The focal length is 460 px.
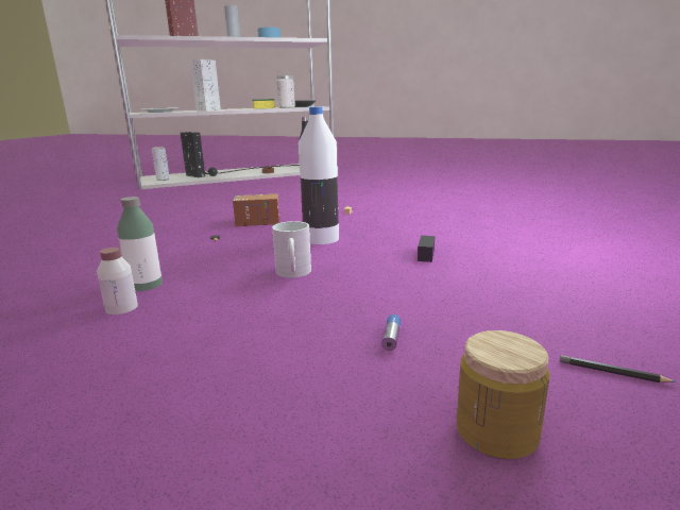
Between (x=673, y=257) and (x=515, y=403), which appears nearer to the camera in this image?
(x=515, y=403)

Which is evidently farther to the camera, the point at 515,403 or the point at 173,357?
the point at 173,357

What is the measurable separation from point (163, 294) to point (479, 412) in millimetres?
610

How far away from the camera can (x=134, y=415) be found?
51.3cm

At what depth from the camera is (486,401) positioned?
0.421 meters

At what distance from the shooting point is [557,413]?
49.8 centimetres

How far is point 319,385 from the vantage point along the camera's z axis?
55.9 centimetres

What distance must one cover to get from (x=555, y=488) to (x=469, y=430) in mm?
85

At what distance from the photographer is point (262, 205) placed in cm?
124.2

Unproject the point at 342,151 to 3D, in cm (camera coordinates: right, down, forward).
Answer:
(1.7, -64.7, 284.3)

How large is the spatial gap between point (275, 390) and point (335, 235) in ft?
1.929

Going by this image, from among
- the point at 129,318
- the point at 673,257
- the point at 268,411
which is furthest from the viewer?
the point at 673,257

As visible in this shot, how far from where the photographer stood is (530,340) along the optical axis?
45.2cm

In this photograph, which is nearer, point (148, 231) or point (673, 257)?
point (148, 231)

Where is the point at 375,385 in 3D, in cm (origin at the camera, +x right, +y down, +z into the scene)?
(4.3, 15.9, 55.6)

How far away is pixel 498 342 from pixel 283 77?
5.669ft

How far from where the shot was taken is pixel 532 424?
42.3 centimetres

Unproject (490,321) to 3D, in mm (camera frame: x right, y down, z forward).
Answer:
(232, 102, 702)

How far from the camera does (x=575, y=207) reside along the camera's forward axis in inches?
53.29

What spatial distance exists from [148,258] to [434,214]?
2.642ft

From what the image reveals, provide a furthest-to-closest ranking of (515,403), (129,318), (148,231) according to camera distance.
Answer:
(148,231) > (129,318) > (515,403)

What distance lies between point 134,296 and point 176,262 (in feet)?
0.725

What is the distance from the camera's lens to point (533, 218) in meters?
1.254
